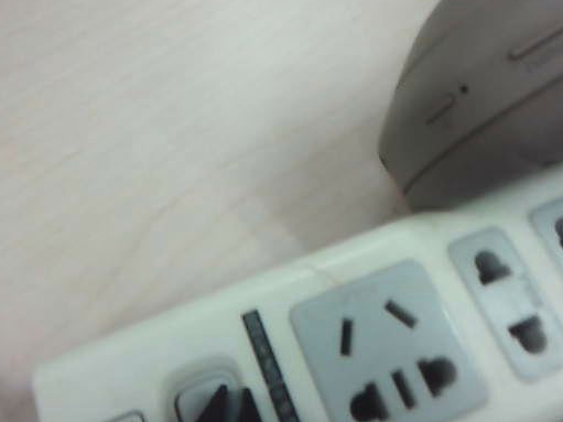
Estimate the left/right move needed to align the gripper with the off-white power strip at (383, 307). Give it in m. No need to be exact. 0.03 m to the right
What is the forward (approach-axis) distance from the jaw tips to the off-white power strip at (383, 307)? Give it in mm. 21 mm
